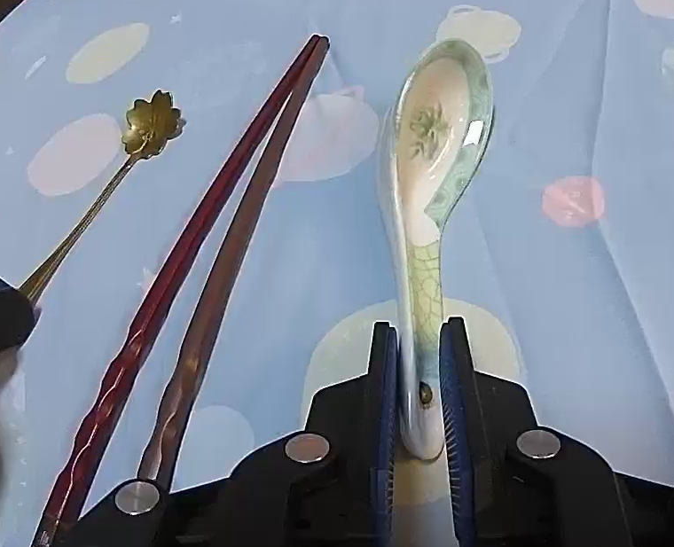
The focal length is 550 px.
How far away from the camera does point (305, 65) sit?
0.682 ft

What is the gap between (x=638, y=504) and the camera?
0.226ft

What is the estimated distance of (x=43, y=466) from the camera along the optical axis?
0.450ft

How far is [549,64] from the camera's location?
0.18 m

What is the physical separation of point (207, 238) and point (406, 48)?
0.11 meters

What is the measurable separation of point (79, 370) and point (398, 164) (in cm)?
11.4

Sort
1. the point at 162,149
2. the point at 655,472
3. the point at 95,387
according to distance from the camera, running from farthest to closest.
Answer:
the point at 162,149 > the point at 95,387 > the point at 655,472

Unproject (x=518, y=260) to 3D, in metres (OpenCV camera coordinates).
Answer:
(0.047, -0.003, 0.139)

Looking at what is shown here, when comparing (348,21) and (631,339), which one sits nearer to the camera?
(631,339)

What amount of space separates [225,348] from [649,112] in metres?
0.15

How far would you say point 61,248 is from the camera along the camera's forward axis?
0.603 feet

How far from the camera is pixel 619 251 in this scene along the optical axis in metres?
0.13

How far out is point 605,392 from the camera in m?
0.11

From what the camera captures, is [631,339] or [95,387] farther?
[95,387]

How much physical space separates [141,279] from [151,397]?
0.134 feet

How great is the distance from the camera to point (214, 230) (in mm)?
170

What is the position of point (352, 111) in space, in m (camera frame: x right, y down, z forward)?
(0.005, -0.056, 0.187)

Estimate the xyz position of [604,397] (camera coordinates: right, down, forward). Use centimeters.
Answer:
(6.0, 3.0, 11.4)

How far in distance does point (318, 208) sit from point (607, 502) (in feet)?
0.40

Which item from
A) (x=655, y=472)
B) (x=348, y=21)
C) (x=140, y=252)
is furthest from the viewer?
(x=348, y=21)

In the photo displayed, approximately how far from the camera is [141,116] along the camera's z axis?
201mm

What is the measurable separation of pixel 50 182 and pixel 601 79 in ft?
0.72
